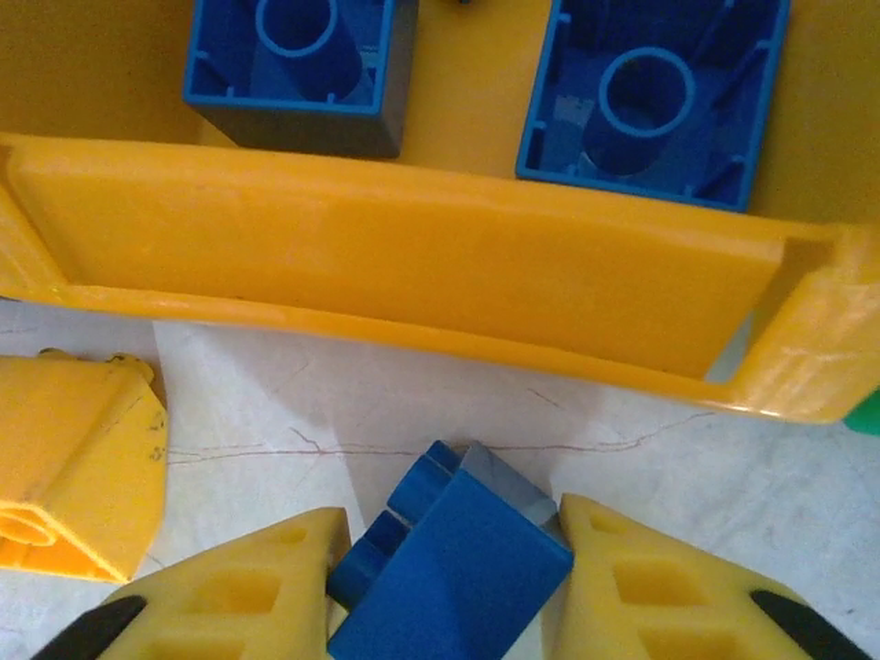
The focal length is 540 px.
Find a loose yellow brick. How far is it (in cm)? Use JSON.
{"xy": [69, 455], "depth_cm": 8.7}
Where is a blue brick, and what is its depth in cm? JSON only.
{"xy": [461, 578], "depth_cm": 6.9}
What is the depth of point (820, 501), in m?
0.09
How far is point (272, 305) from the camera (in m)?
0.07
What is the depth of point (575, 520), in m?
0.08
